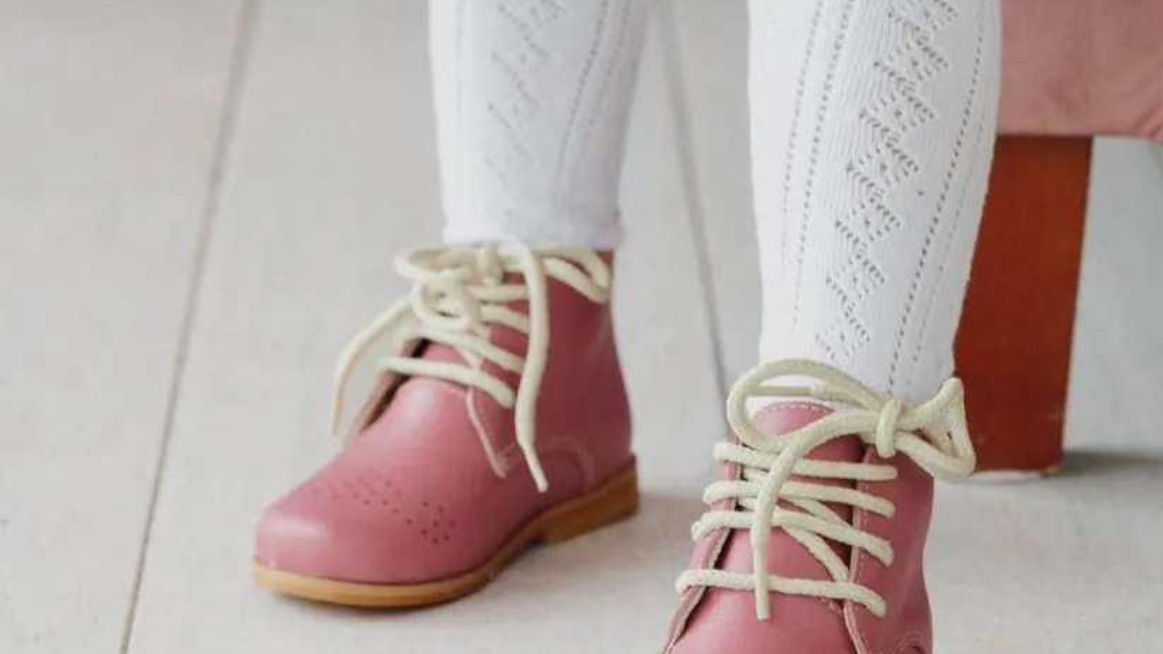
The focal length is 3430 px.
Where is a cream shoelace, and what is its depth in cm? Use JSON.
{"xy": [818, 480], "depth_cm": 78.5}
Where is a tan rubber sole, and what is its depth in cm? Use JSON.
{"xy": [471, 581], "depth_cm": 86.8}
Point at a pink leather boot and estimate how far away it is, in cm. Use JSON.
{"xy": [800, 619], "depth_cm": 77.0}
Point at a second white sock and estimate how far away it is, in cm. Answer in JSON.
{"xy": [869, 108], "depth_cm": 78.7}
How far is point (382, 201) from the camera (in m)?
1.156
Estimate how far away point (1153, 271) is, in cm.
109.3
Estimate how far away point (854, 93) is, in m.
0.787
